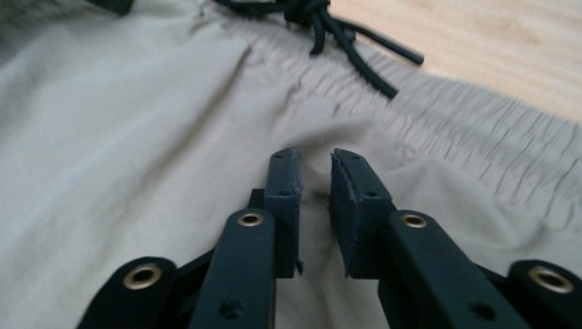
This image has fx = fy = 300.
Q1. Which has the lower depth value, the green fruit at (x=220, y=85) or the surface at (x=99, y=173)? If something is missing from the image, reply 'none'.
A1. none

Q2. Point to the cloth, then give the depth in metres. If something is missing from the image, reply 'none'.
A2. (x=137, y=124), 0.147 m

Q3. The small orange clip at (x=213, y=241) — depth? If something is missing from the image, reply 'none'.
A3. none

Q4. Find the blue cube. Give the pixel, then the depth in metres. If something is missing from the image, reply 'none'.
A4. none

